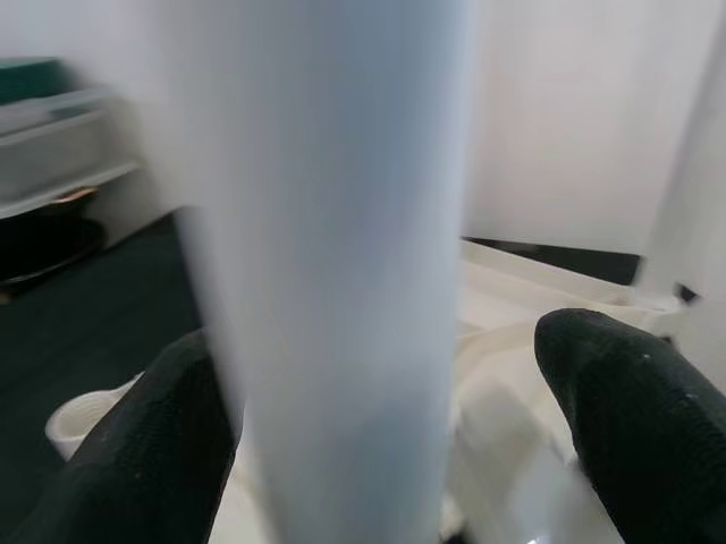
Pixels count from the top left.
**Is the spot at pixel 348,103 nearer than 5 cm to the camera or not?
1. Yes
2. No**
2. No

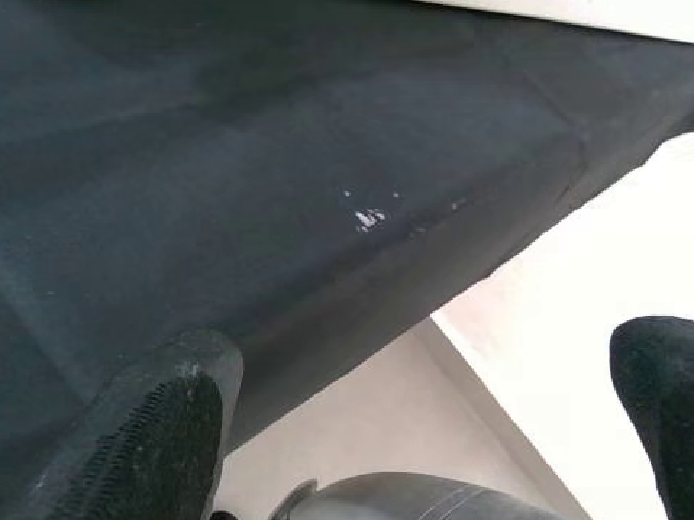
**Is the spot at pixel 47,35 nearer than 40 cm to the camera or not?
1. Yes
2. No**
1. Yes

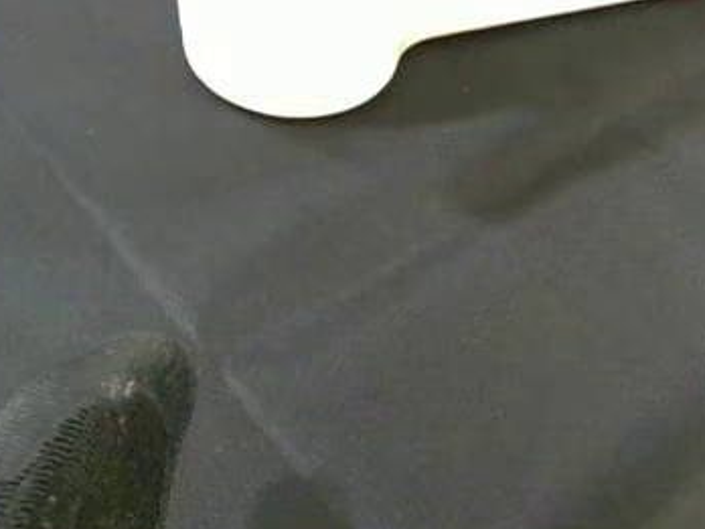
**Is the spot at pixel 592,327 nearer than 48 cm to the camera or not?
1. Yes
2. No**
1. Yes

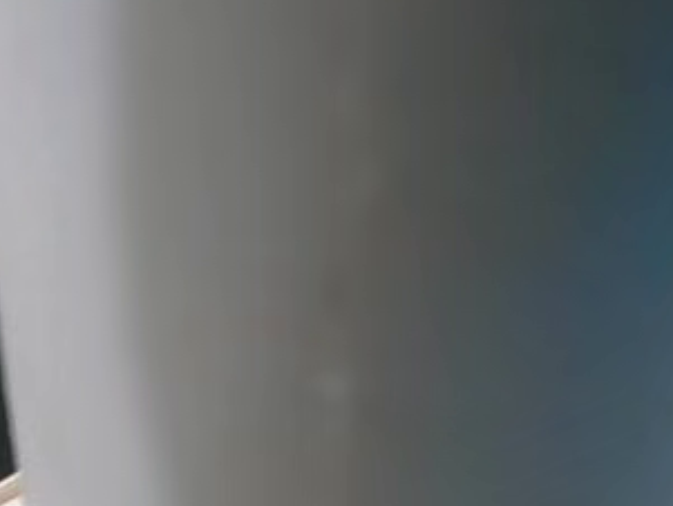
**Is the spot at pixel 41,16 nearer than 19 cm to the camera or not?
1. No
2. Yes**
2. Yes

